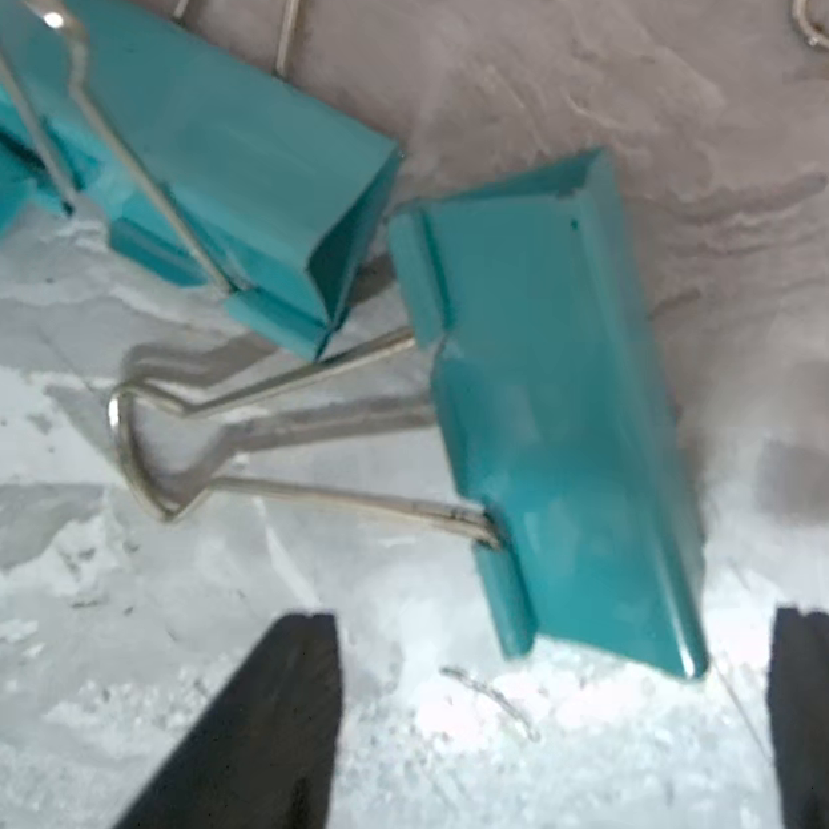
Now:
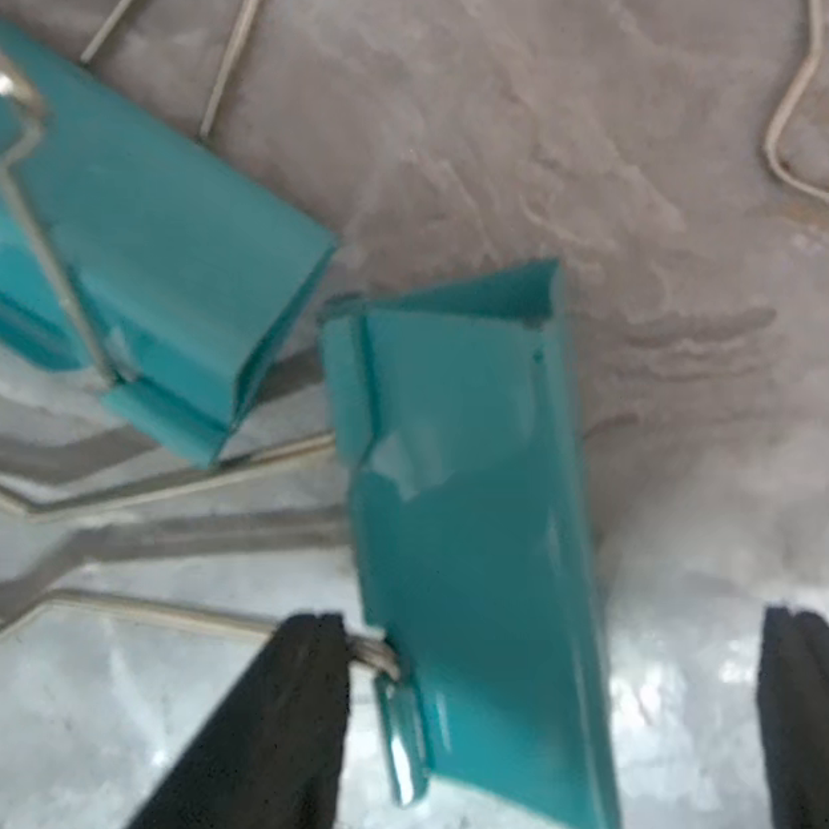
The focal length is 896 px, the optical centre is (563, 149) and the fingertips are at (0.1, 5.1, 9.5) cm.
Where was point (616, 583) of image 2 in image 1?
[700, 454]
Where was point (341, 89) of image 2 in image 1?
[392, 12]
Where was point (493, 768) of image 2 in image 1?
[590, 625]
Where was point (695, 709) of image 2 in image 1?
[791, 576]
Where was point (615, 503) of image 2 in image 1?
[688, 378]
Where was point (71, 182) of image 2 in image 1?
[154, 112]
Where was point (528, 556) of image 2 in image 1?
[597, 424]
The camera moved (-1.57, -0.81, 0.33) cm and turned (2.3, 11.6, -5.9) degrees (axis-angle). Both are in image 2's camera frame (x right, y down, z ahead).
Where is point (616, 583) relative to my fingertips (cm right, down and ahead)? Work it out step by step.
Match in image 1: (700, 454)
Lens distortion: small
Without the rotation = (700, 454) rotated by (-2.3, -11.6, 5.9) degrees = (484, 496)
Shift in x = 484 - 616 = -132 px
Pixels from centre = 484 - 563 = -79 px
Depth = (focal length · move right - pixels from centre · move ahead) / shift = (896 · (-1.57) - (-79) · 0.33) / (-132) = (-1406.72 - (-26.07)) / (-132) = -1380.65 / (-132) = 10.5 cm
Right of the camera ≈ 0.6 cm
Down from the camera ≈ 4.8 cm
From the fingertips = (right, down, depth) - fingertips = (0.6, 4.8, 10.5) - (0.1, 5.1, 9.5) = (0.5, -0.3, 1.0) cm
Between the fingers? maybe
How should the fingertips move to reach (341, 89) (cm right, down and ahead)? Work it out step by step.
Match in image 1: (392, 12)
Lens distortion: small
Without the rotation = (392, 12) rotated by (-2.3, -11.6, 5.9) degrees = (210, 14)
Shift in x = 210 - 341 = -131 px
Pixels from centre = 210 - 563 = -353 px
Depth = (focal length · move right - pixels from centre · move ahead) / shift = (896 · (-1.57) - (-353) · 0.33) / (-131) = (-1406.72 - (-116.49)) / (-131) = -1290.23 / (-131) = 9.8 cm
Right of the camera = (x - centre x) · depth / focal length = (341 - 563) · 9.8 / 896 = -2.4 cm
Down from the camera = (y - centre y) · depth / focal length = (89 - 149) · 9.8 / 896 = -0.7 cm
From the fingertips = (right, down, depth) - fingertips = (-2.4, -0.7, 9.8) - (0.1, 5.1, 9.5) = (-2.5, -5.8, 0.3) cm
Between the fingers? no
